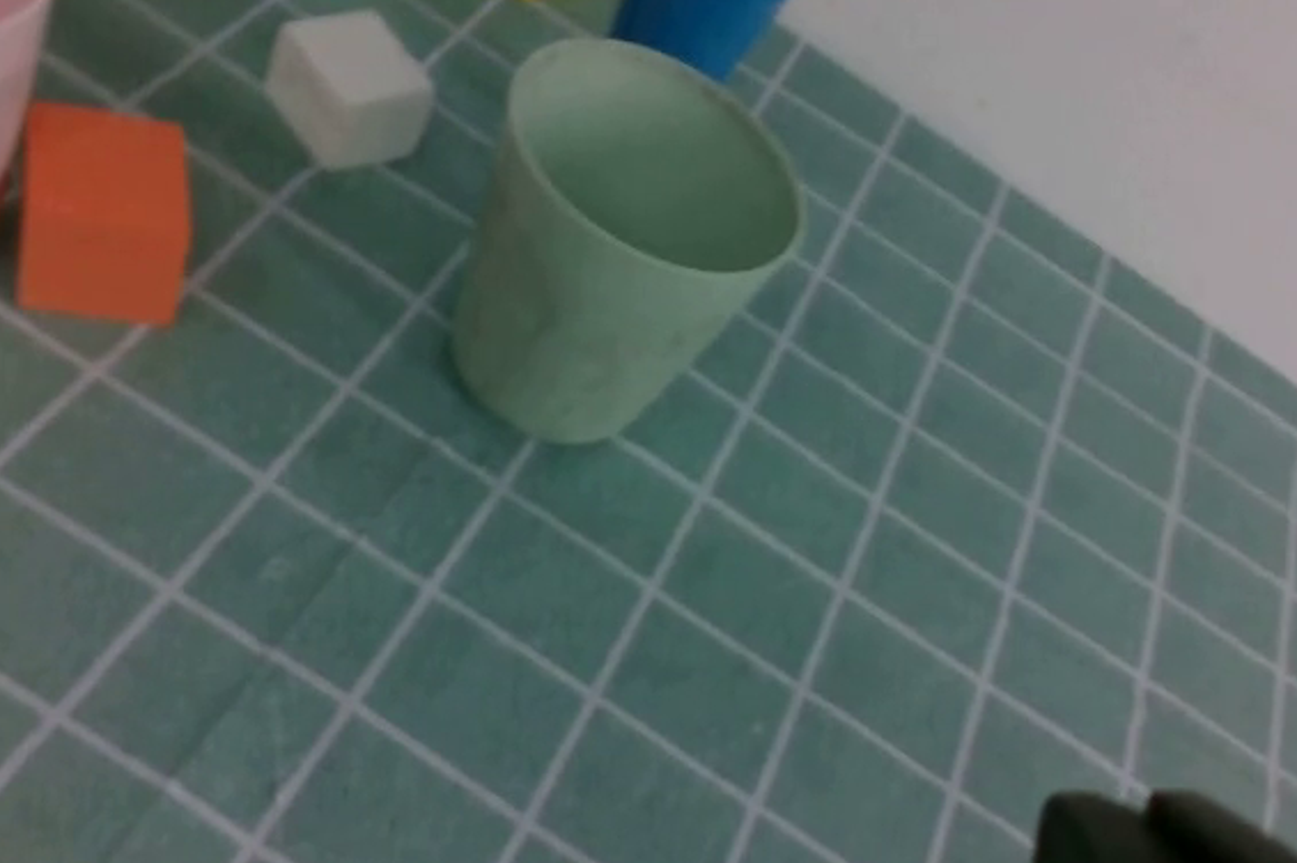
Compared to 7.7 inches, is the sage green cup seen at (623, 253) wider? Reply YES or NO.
NO

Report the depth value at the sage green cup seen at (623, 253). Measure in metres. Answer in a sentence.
The distance from the camera to the sage green cup seen at (623, 253) is 0.319 metres.

